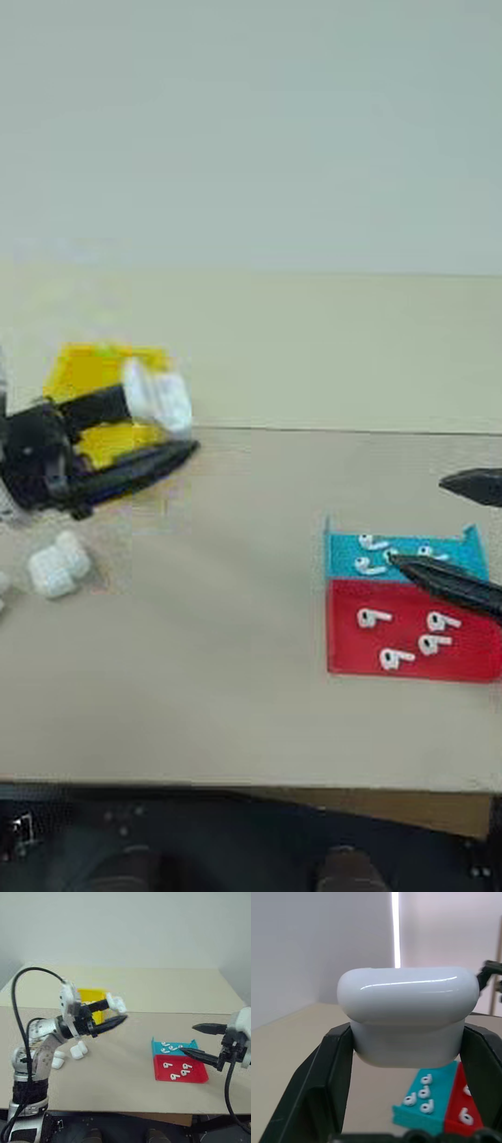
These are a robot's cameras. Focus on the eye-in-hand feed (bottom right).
From the lens, the white case @ 408,1018 is about 76 mm away.
Between the white case @ 408,1018 and point 385,1064, the distance is 31 mm.
The distance separating point 450,981 and point 438,1103 is roughly 285 mm.
Out of point 385,1064 and point 438,1103, the one further from the camera is point 438,1103.
The real-world distance between point 387,1119 and point 472,1129 is approximately 117 mm.
The distance from the camera to point 472,1129 is 241 mm.
Of point 372,1014 and point 387,1119, the camera is closer to point 372,1014.
The distance of point 372,1014 from point 464,1111 is about 274 mm.
